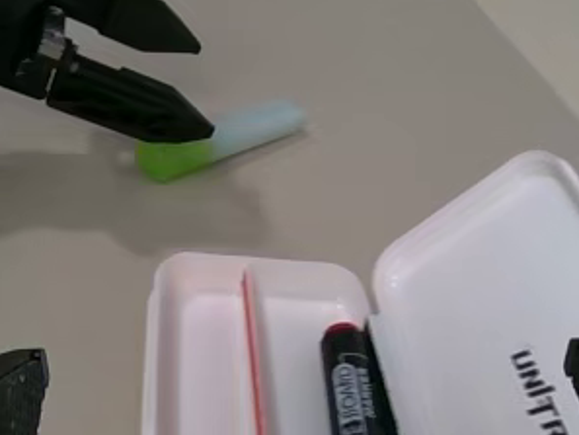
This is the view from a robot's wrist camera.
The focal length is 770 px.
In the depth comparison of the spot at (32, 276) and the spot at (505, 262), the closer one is the spot at (505, 262).
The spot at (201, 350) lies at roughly 30.4 centimetres from the camera.
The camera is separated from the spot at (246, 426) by 27.5 centimetres.
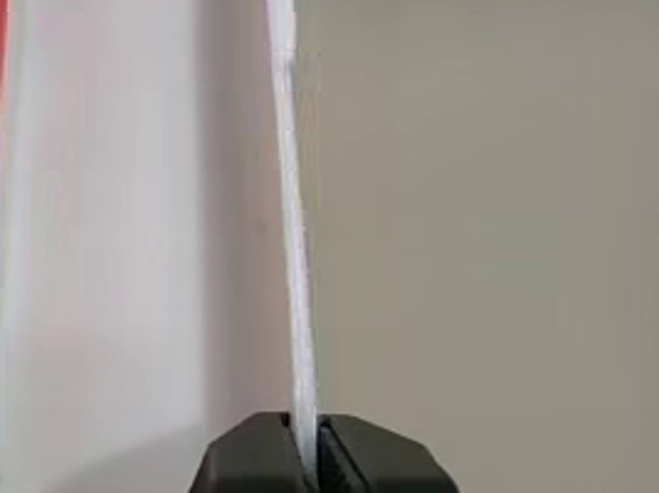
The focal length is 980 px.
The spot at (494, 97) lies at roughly 14.7 centimetres from the camera.
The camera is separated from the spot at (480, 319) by 12.8 centimetres.
